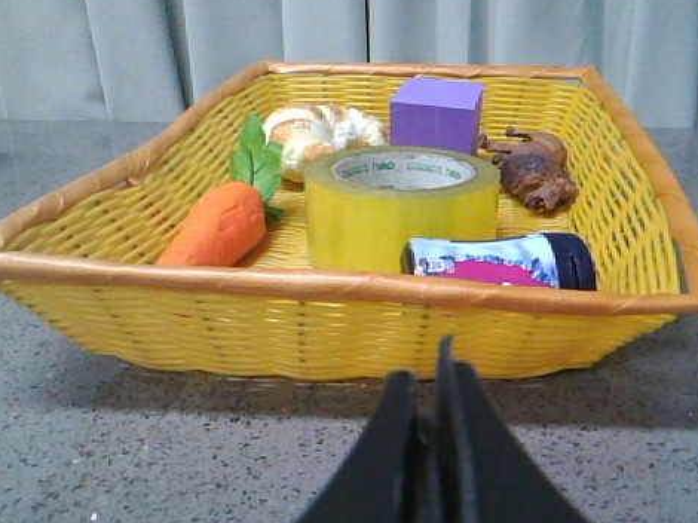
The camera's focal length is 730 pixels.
Query: Looking at the image, is the brown toy animal near (535,167) situated on the gripper's left or right?
A: left B: right
Result: B
Query: What's the sideways correction so the jaws line up with the toy carrot near (217,225)?
A: left: 0.111 metres B: right: 0.111 metres
Result: A
Query: Is the gripper currently to the right of the yellow tape roll near (400,204), so that it must move left?
A: No B: Yes
Result: B
Query: Does the yellow basket near (320,314) lie closer than 0.2 metres to the tips of the claw?
A: Yes B: No
Result: A
Query: The toy carrot near (217,225): how far in front of the fingers, along the direction the hand points?
A: 0.501 metres B: 0.950 metres C: 0.264 metres D: 1.804 metres
Result: C
Query: Determine whether the gripper is lined up with the purple foam block near (438,112) to a tolerance of 0.05 metres.
A: Yes B: No
Result: A
